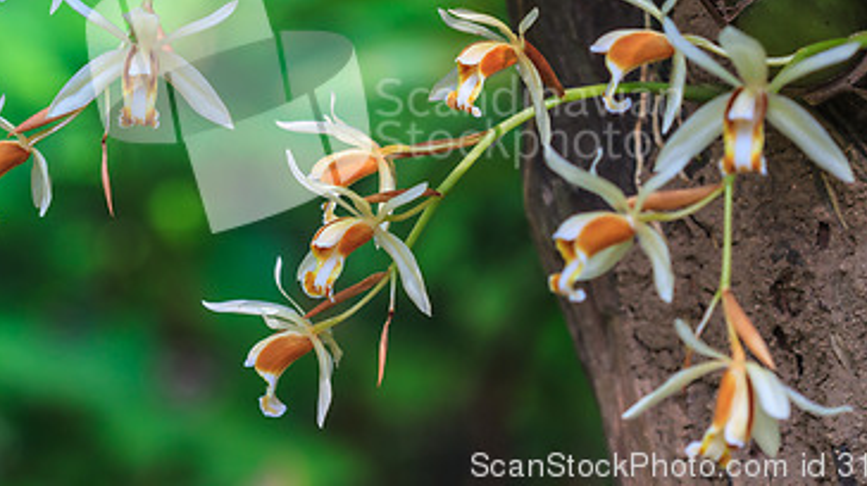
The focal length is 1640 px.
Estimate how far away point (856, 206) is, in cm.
38.8
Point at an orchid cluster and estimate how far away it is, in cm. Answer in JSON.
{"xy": [594, 227], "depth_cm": 31.3}
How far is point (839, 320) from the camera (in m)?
0.393
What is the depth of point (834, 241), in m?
0.395
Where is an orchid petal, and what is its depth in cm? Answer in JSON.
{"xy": [672, 387], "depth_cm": 31.0}
